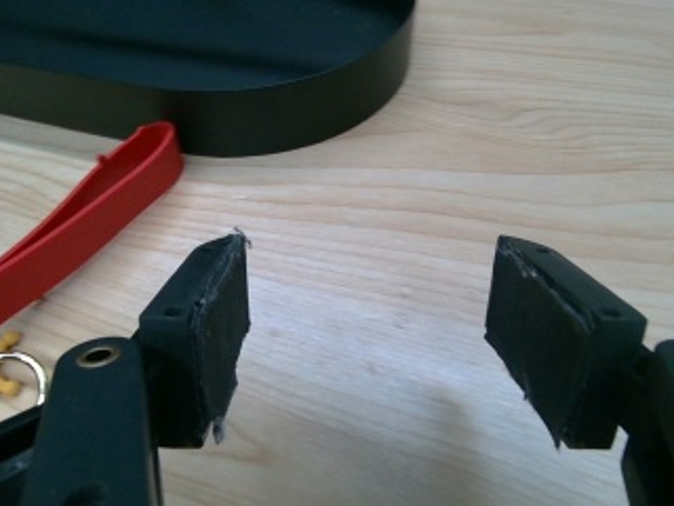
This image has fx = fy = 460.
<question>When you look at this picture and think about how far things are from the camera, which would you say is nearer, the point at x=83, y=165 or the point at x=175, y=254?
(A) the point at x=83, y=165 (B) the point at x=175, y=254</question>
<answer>(B)</answer>
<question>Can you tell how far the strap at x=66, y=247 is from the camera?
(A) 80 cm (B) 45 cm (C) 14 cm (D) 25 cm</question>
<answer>(C)</answer>
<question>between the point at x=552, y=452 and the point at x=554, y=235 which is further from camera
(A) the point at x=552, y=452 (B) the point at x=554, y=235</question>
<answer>(B)</answer>
